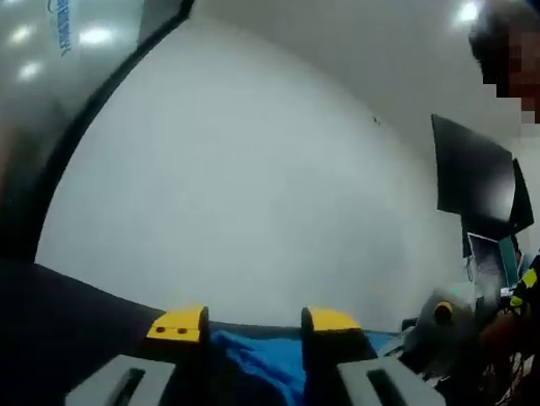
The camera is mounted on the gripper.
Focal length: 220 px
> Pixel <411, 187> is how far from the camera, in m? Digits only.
1.635
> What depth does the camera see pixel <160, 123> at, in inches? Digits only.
29.0
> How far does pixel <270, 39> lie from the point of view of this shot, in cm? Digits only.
128.5
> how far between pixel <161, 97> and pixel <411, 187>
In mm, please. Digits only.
1937
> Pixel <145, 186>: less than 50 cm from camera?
no
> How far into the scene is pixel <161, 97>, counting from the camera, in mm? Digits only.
769
